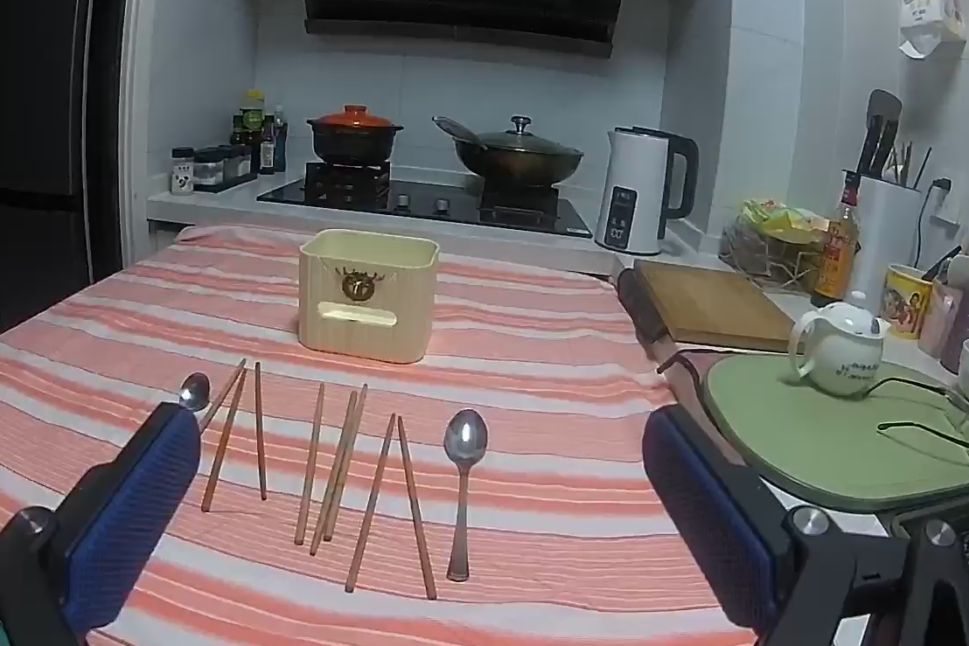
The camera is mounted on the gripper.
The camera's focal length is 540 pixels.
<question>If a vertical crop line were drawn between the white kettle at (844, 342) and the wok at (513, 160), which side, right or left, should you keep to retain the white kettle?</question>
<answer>Right.</answer>
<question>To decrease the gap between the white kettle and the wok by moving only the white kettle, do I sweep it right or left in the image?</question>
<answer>Left.</answer>
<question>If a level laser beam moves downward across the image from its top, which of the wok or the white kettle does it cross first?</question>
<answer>The wok.</answer>
